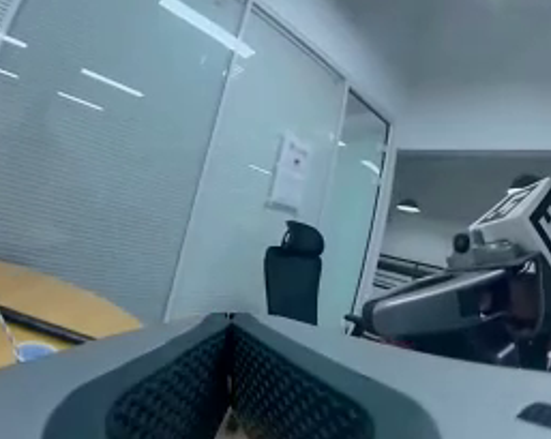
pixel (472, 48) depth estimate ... 2.9 meters
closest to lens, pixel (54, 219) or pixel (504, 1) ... pixel (54, 219)
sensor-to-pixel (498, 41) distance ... 2.7 meters
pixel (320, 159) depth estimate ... 2.3 meters
